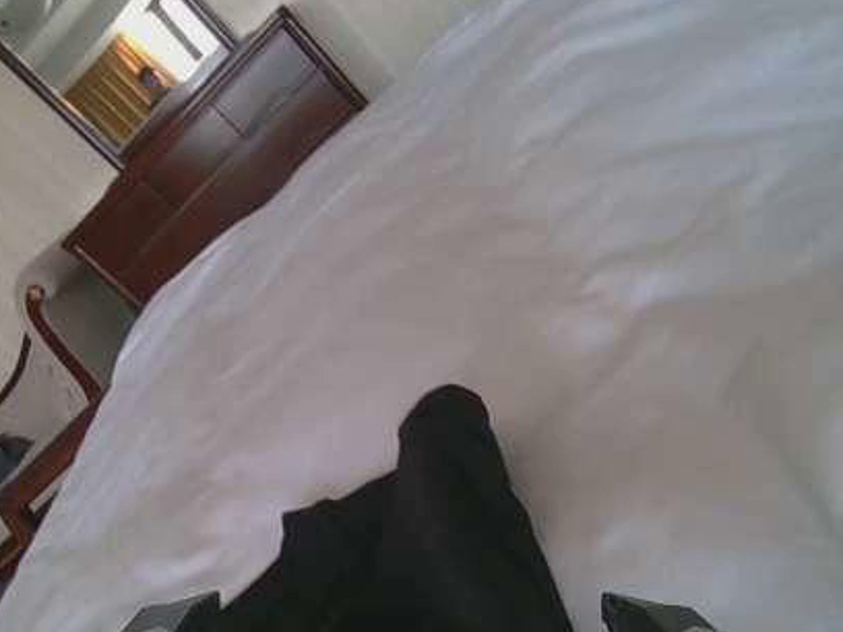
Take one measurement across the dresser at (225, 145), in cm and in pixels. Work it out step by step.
True span ≈ 108.7 cm
Edges: (89, 263), (327, 58)
Span in pixels = √((327 − 89)² + (263 − 58)²) = 314 px
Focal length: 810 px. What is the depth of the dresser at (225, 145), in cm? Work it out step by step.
Distance from the camera = focal length × true span / span in pixels = 810 × 108.7 / 314 = 280.4 cm
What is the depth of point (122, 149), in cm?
307.2
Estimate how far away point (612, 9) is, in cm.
62.4
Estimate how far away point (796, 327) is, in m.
0.273
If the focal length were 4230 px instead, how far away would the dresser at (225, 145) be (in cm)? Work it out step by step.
Distance from the camera = focal length × true span / span in pixels = 4230 × 108.7 / 314 = 1464.3 cm
